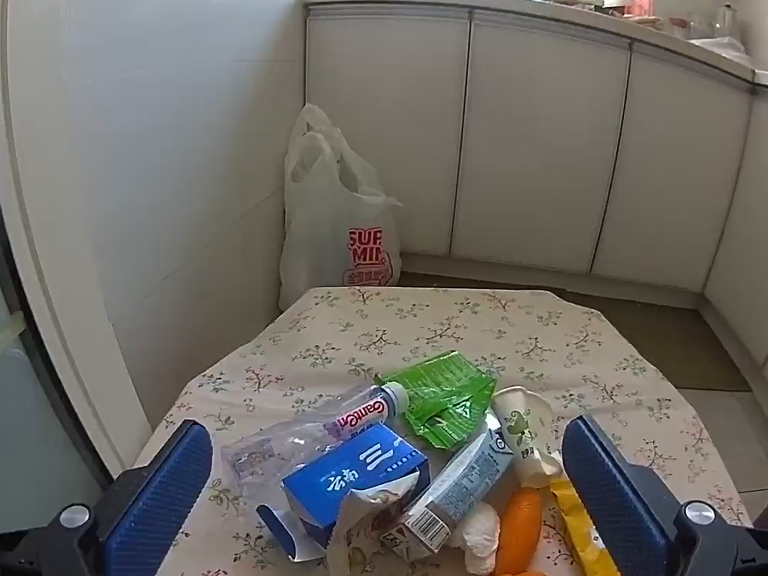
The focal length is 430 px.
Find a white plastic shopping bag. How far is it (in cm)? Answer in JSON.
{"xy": [336, 219], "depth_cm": 92.3}
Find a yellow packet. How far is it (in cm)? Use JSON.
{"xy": [586, 542], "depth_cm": 28.3}
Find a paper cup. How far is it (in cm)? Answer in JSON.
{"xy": [526, 419], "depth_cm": 35.2}
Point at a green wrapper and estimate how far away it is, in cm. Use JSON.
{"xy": [445, 401], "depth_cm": 42.3}
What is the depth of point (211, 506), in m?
0.321
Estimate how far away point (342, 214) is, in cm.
92.3
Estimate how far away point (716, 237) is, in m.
0.981
